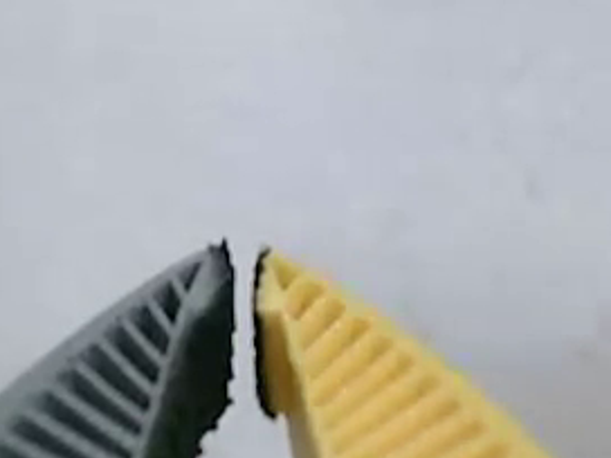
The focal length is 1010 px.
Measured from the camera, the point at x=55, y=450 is 10.0 cm away.
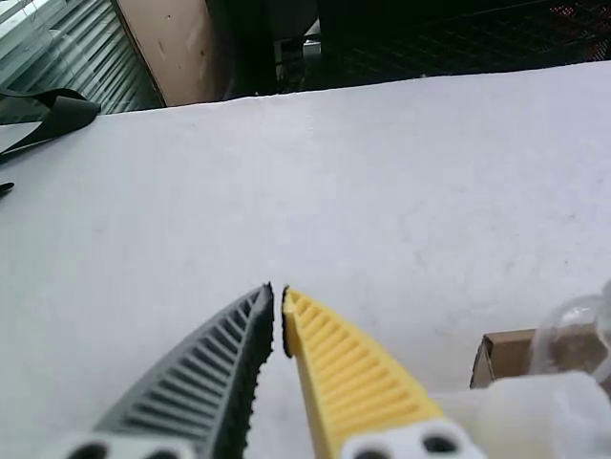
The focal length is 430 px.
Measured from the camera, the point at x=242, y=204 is 34.0 cm away.
